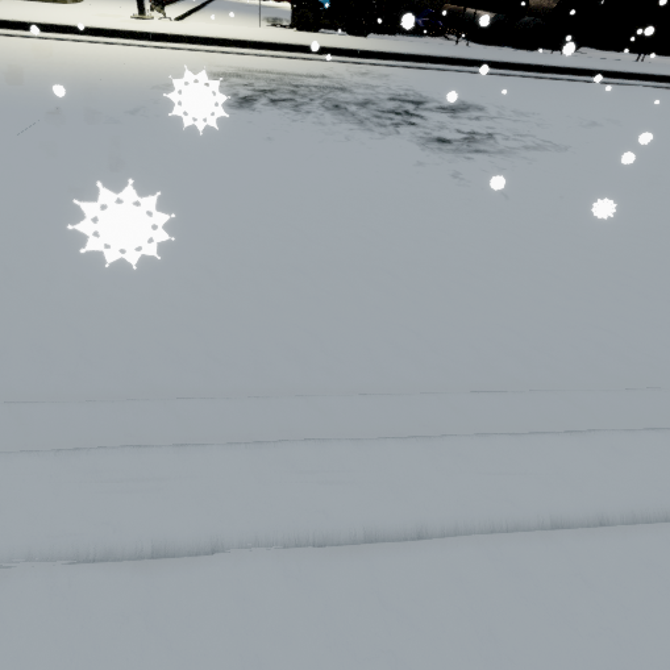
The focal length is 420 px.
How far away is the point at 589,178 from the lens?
511 centimetres

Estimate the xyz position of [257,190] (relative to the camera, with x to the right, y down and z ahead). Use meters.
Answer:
(-0.74, -1.38, 3.91)

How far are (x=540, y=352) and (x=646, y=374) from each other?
0.60m

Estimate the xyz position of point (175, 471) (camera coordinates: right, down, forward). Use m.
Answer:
(-0.53, 0.45, 1.41)

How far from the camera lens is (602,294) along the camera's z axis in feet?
10.3

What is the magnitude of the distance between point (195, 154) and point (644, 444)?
455 centimetres

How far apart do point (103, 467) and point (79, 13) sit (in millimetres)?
14543

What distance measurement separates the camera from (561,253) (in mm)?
3550

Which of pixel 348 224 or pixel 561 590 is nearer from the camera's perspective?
pixel 561 590

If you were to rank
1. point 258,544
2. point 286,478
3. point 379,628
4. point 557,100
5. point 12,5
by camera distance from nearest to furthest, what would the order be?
point 379,628 < point 258,544 < point 286,478 < point 557,100 < point 12,5

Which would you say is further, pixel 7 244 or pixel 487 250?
pixel 487 250

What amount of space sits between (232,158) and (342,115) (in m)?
2.61

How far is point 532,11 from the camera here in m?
16.1

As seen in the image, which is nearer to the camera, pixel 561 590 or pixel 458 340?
pixel 561 590

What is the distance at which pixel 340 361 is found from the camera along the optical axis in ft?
7.61

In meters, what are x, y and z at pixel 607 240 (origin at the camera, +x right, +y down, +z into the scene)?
(2.44, -0.86, 3.83)

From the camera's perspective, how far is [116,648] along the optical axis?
3.56 feet

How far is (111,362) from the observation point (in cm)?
214

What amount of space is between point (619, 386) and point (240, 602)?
7.38 ft

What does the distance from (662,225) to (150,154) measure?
17.2ft

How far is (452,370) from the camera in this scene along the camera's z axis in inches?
93.3

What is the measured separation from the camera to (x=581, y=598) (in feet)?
4.29

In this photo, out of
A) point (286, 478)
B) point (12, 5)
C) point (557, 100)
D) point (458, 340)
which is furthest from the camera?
point (12, 5)
